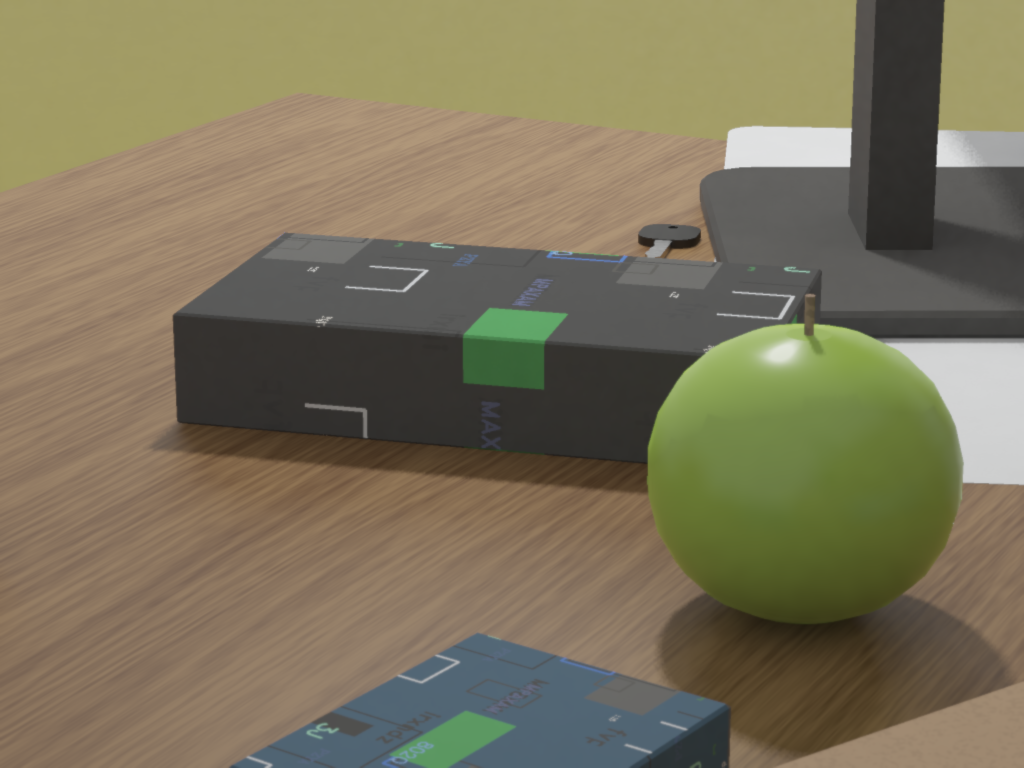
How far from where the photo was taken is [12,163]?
3.87 metres

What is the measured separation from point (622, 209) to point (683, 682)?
47.0cm

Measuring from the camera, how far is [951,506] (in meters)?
0.67

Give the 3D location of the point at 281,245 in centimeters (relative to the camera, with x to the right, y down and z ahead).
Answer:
(-7.8, -4.7, 90.3)

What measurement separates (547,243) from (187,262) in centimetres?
14.0

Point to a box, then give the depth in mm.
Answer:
(464, 342), 804 mm

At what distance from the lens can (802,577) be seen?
0.65 m

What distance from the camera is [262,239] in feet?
3.45

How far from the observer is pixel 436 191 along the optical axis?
1128 mm

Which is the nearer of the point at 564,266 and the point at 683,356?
the point at 683,356

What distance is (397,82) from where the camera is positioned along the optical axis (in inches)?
174.35

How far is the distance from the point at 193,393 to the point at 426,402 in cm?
7.6

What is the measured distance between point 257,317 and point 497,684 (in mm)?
269

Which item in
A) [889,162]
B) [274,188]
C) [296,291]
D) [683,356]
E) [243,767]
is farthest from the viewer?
[274,188]

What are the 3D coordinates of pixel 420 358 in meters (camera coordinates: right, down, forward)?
(-0.028, -0.008, 0.809)

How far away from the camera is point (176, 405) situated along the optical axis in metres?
0.83

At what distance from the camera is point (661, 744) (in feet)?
1.80

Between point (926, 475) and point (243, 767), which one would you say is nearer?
point (243, 767)
